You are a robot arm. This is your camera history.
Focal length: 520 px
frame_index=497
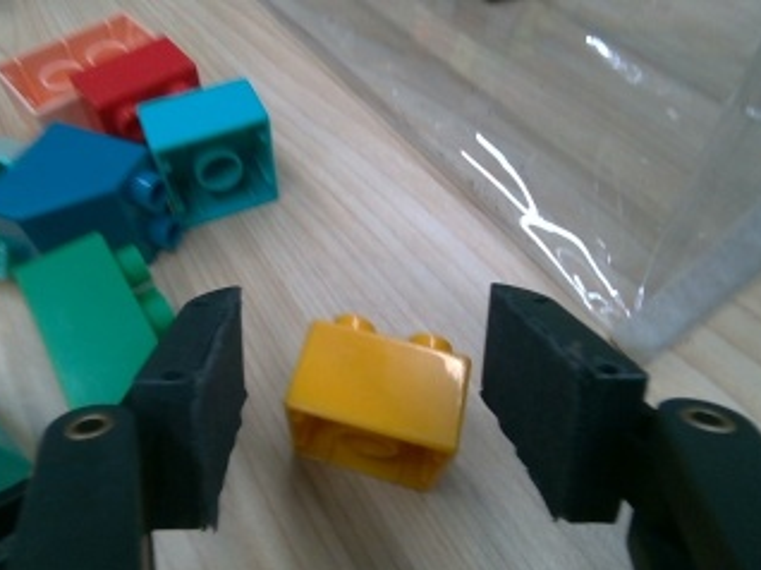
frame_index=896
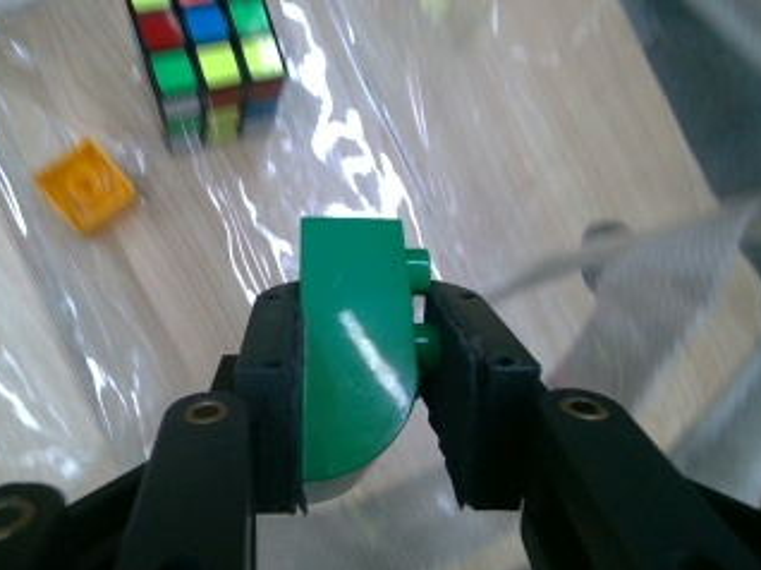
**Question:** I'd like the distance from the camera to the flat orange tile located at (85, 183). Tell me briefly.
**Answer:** 23.3 centimetres.

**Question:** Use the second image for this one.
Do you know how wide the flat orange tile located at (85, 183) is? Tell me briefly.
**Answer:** Best guess: 3.1 centimetres.

